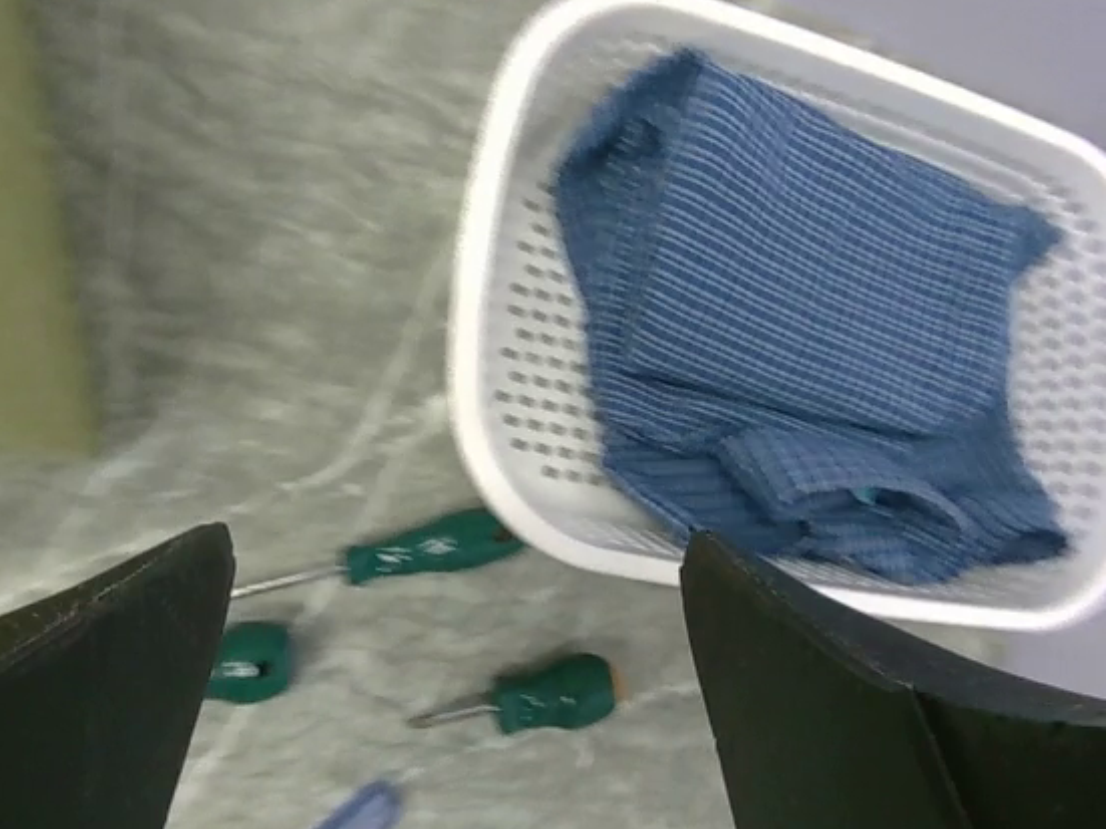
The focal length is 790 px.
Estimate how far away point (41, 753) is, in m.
0.087
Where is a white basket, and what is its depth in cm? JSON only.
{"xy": [518, 406], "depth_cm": 36.5}
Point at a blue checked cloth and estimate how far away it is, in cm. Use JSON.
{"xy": [795, 290], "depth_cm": 37.0}
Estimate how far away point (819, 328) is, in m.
0.376
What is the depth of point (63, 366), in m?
0.299
